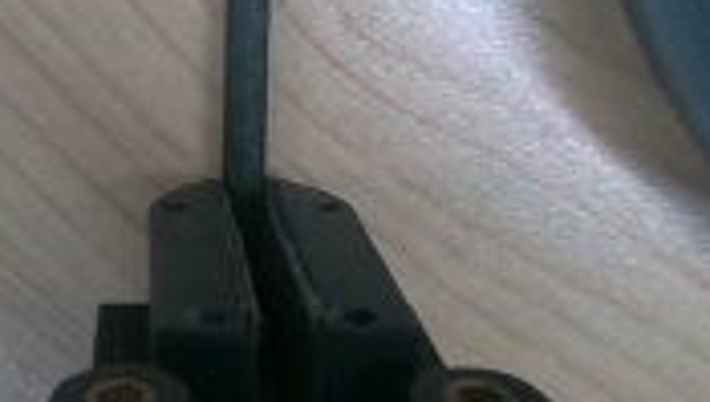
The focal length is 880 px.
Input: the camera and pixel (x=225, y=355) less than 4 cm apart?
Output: nope
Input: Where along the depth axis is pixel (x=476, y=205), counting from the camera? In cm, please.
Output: 11.3 cm
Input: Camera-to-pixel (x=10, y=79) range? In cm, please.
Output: 10.0 cm
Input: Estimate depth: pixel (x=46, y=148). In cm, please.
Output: 10.3 cm
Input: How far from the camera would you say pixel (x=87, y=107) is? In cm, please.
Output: 10.3 cm
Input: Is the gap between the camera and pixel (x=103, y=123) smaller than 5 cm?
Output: nope
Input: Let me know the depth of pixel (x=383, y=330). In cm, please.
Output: 7.4 cm
